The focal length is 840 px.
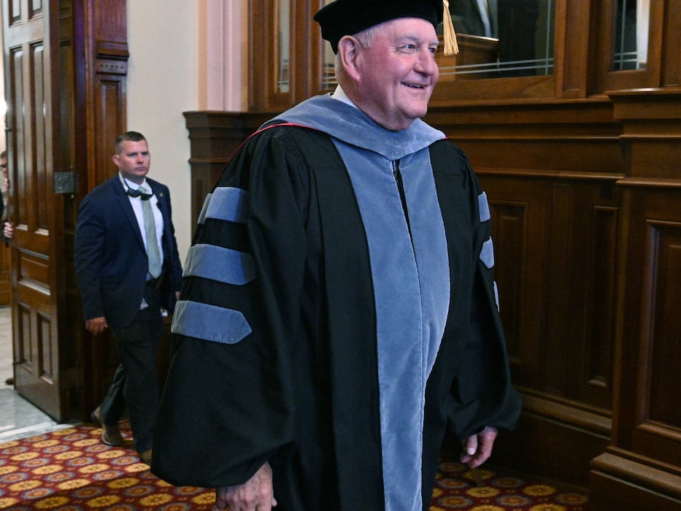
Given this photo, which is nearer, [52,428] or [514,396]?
[514,396]

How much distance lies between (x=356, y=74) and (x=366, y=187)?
258mm

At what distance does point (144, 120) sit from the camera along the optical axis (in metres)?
5.01

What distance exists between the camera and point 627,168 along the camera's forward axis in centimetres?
314

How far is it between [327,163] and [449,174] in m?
0.38

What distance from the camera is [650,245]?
10.0 ft

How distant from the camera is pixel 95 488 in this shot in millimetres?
3884

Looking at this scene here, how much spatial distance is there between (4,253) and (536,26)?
6815 millimetres

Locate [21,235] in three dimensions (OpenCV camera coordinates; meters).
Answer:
(-1.96, -0.12, 5.22)

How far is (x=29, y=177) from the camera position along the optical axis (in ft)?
16.7

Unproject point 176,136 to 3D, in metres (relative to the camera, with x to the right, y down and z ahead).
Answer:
(-1.01, -0.73, 5.17)

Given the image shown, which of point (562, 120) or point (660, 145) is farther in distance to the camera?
point (562, 120)

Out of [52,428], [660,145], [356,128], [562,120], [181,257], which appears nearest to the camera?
[356,128]

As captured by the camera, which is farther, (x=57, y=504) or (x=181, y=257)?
(x=181, y=257)

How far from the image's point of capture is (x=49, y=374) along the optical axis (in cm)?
500

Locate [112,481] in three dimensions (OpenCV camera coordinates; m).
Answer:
(-1.06, 1.05, 3.98)

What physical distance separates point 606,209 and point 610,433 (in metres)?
0.95

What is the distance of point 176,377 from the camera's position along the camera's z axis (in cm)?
173

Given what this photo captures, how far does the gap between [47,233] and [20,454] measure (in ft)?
4.11

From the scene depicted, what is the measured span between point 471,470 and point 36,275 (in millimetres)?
2807

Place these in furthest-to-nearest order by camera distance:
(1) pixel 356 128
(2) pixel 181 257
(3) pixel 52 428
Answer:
1. (2) pixel 181 257
2. (3) pixel 52 428
3. (1) pixel 356 128

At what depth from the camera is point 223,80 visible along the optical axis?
17.2ft

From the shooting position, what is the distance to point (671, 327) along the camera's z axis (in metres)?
3.03
